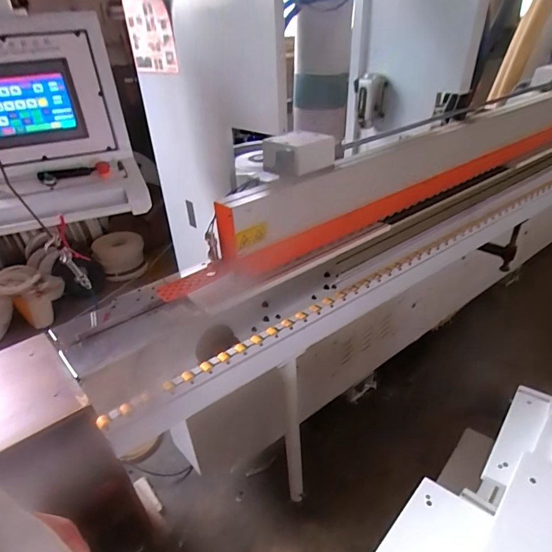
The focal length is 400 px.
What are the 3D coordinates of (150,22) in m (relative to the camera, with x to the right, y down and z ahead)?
(-0.368, -0.707, 1.286)

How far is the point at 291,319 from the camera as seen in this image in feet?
3.414

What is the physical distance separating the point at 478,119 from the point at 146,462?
1.862 m

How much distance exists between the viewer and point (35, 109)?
1.131m

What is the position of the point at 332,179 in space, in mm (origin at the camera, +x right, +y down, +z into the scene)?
(172, -280, 1317)

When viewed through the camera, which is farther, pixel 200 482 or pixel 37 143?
pixel 200 482

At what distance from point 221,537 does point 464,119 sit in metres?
1.811

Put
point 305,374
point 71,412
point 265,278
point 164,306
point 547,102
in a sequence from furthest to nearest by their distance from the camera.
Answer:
1. point 547,102
2. point 305,374
3. point 265,278
4. point 164,306
5. point 71,412

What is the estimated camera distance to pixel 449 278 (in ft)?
6.669

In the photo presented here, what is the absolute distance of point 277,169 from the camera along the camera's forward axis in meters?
1.293

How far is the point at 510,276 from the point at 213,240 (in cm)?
215.1

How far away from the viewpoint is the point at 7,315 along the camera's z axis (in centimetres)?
234.9

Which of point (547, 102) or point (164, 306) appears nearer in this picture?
point (164, 306)

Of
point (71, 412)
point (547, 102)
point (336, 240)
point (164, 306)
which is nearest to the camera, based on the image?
point (71, 412)

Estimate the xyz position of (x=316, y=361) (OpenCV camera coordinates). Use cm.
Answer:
(15.8, 34.7, 152.6)

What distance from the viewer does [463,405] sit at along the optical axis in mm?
1688

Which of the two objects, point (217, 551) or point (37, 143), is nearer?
point (37, 143)

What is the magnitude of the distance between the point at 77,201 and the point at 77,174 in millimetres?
113

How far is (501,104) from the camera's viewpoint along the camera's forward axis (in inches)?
68.91

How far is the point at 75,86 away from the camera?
1187 mm

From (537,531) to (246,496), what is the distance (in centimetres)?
112.3

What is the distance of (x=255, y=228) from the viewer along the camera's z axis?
43.98 inches

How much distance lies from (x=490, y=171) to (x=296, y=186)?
1.001m
